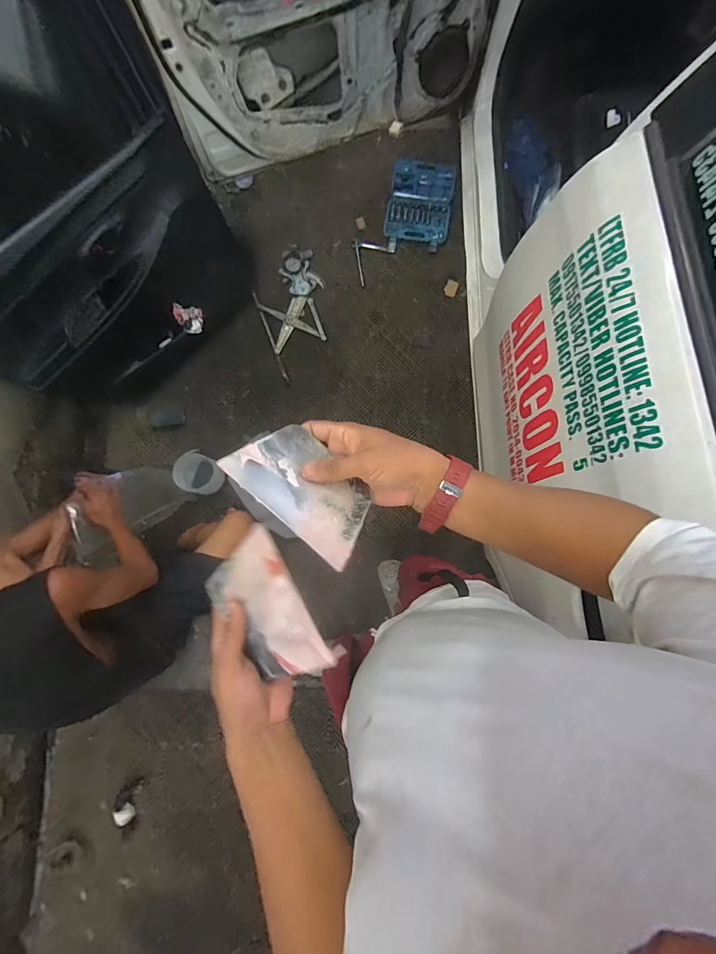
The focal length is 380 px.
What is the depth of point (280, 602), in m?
0.369
